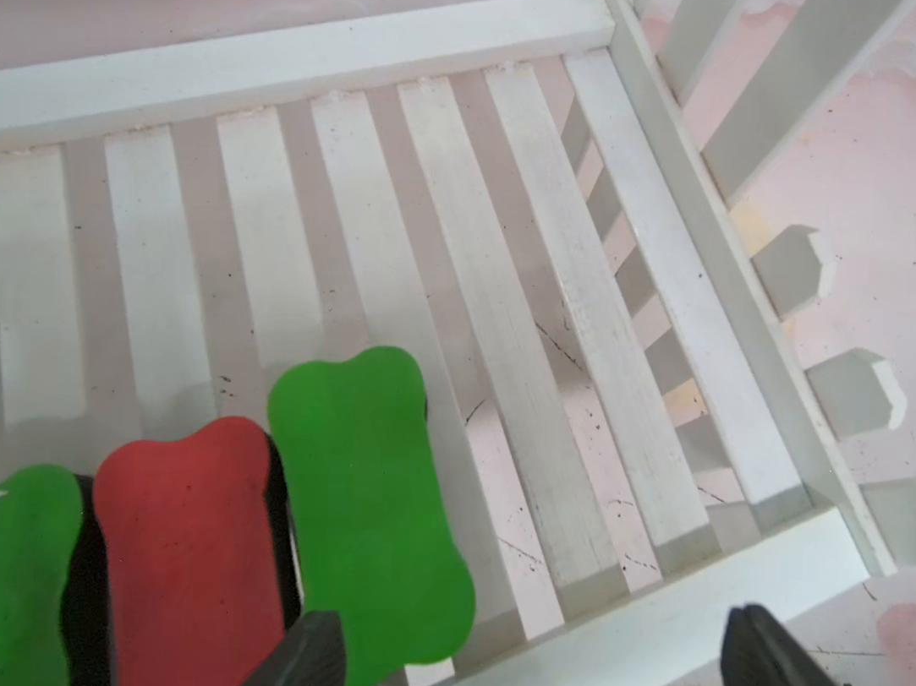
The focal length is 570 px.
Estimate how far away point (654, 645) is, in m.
0.144
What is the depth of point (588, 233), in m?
0.192
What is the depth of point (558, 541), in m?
0.157
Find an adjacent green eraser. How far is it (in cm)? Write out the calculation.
Position in the image: (384, 569)
Opposite edges: (296, 536), (442, 501)
Span in the image = sqrt((442 - 296)**2 + (536 - 501)**2) = 150 px
True span ~ 3.3 cm
Depth = focal length * true span / span in the image = 570 * 3.3 / 150 = 12.5 cm
